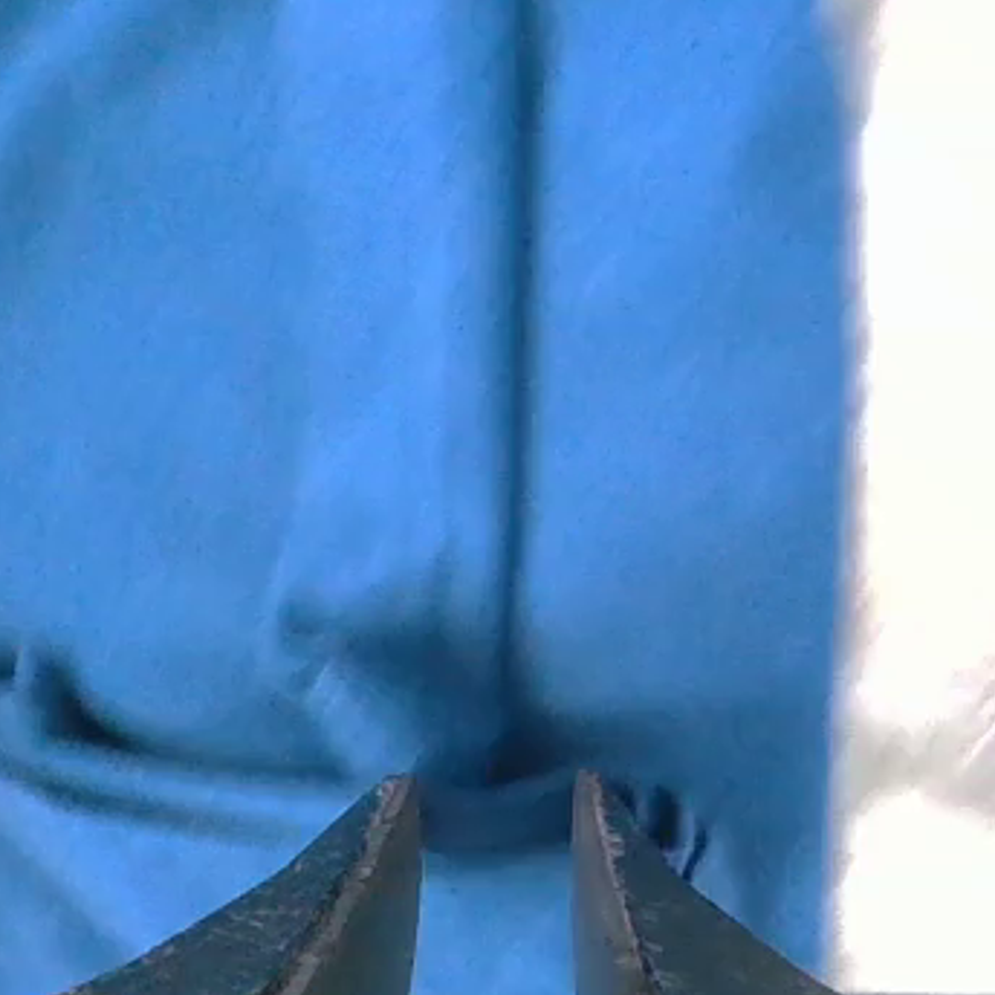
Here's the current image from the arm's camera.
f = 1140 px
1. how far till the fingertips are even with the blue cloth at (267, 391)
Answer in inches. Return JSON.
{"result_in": 2.2}
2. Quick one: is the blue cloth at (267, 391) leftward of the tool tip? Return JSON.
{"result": true}
